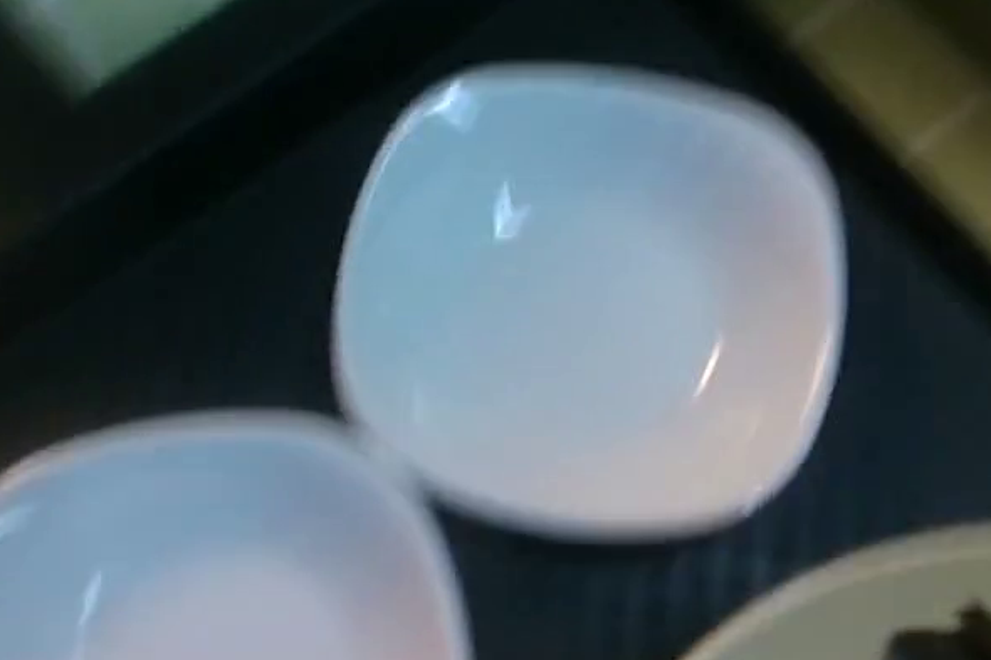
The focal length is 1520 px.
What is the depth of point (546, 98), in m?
0.417
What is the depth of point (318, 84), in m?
0.433
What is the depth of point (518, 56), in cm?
44.6
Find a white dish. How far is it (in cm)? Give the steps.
Location: (592, 254)
Edge pixels: (339, 270), (840, 335)
Apparent span = √((840 - 339)² + (335 - 270)²) = 505 px
Real span ≈ 13.2 cm
Depth = focal length × real span / apparent span = 1520 × 13.2 / 505 = 39.7 cm
